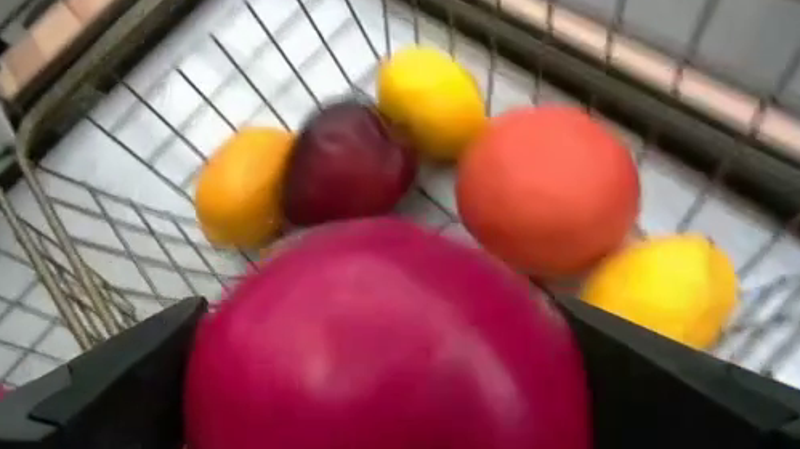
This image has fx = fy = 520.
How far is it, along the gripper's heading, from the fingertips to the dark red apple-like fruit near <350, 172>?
15.6 centimetres

